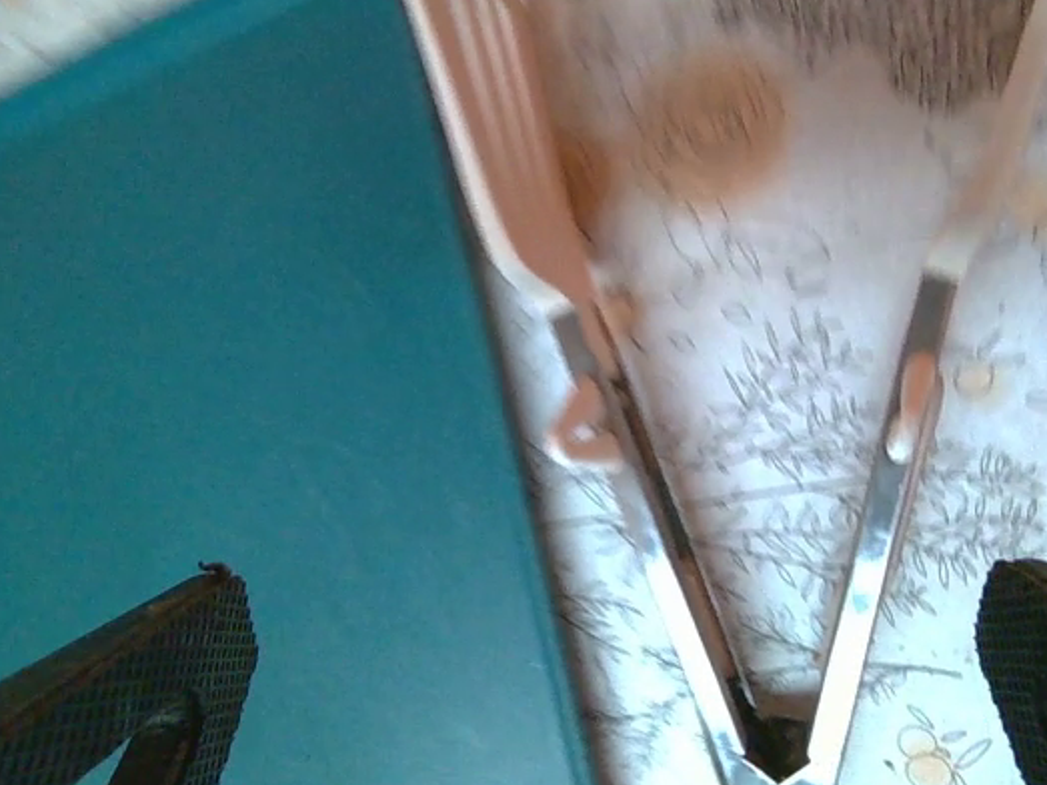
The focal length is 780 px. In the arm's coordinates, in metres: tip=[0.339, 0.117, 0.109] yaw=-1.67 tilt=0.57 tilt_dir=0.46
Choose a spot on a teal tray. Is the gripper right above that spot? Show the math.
Teal tray: pixel (227, 349)
Where the gripper would land: (751, 475)
Gap right in the picture ≈ -0.161 m
Gap up in the picture ≈ 0.034 m
Picture right, in the arm's axes = (cos(yaw), sin(yaw)) = (cos(-1.67), sin(-1.67)) = (-0.099, -0.995)
Picture up, in the arm's axes = (-sin(yaw), cos(yaw)) = (0.995, -0.099)
Move = gap right × picture right + gap up × picture up = -0.161 × (-0.099, -0.995) + 0.034 × (0.995, -0.099) = (0.050, 0.157) m
Target = tip + move = (0.339, 0.117) + (0.050, 0.157) = (0.389, 0.274) m
Length of the move = √(0.050² + 0.157²) = 0.165 m
Lined up (within 0.02 m)? 0.165 ≥ 0.02, so no
